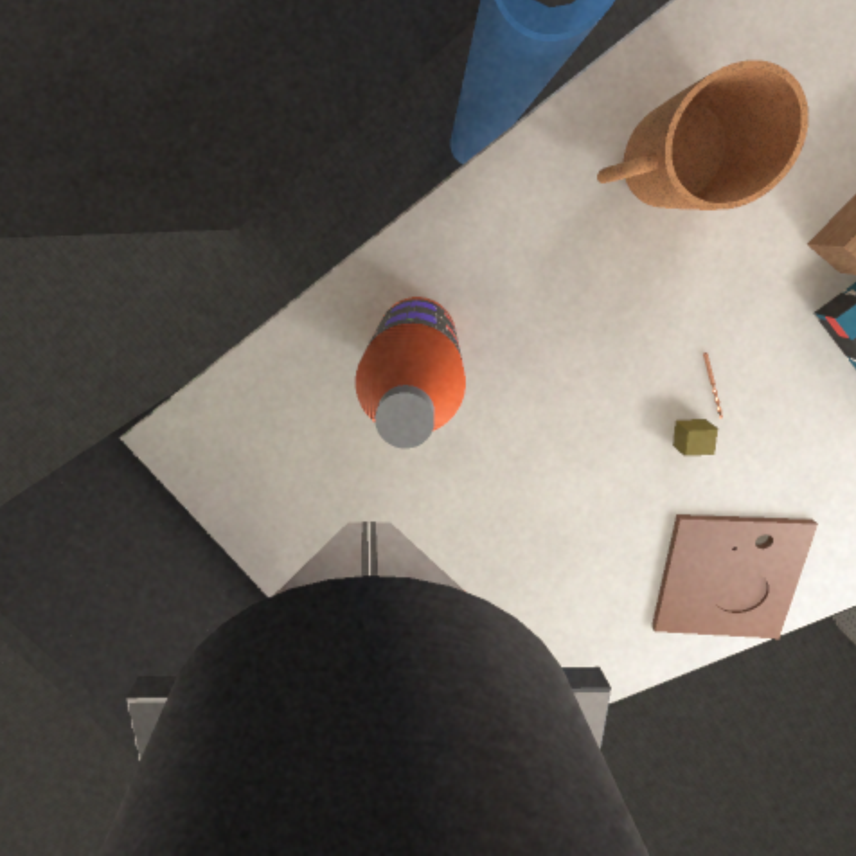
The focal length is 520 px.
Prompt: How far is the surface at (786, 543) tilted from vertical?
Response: Approx. 90 degrees

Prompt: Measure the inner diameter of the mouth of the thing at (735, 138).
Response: Approx. 71 mm

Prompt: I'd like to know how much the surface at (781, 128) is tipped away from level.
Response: Approx. 89 degrees

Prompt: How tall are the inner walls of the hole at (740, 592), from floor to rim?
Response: Approx. 3 mm

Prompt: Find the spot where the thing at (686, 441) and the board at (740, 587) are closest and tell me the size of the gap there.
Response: Approx. 72 mm

